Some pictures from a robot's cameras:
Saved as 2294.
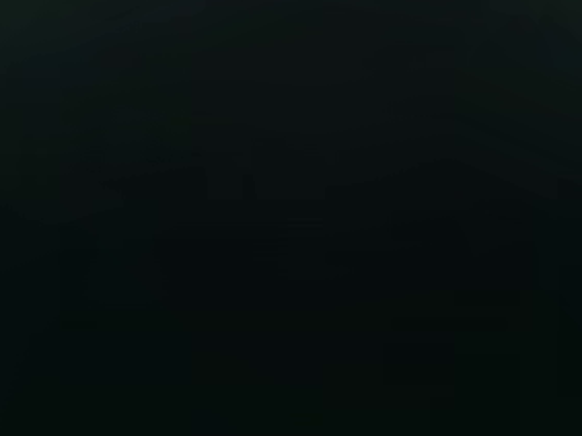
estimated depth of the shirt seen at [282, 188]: 43.1 cm.
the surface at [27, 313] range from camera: 46.5 cm.
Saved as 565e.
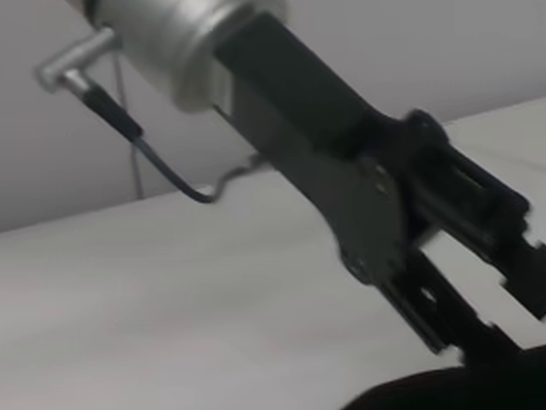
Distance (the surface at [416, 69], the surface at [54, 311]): 42.7 cm.
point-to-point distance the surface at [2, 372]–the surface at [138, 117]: 34.7 cm.
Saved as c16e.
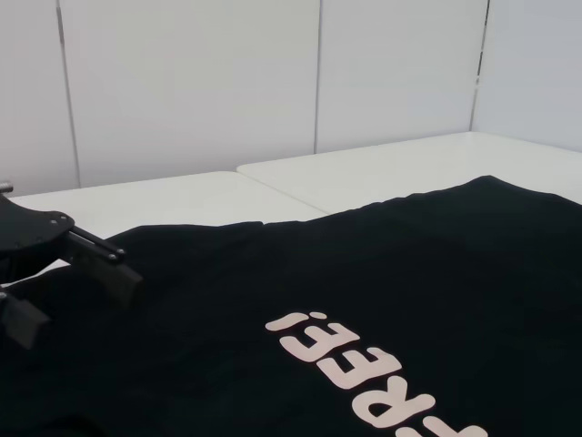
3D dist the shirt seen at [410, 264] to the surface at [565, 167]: 53.0 cm.
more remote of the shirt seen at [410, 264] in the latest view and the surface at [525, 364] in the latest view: The shirt seen at [410, 264] in the latest view.
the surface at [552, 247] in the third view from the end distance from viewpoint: 35.8 cm.
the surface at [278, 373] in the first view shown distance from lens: 38.5 cm.
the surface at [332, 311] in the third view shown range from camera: 44.7 cm.
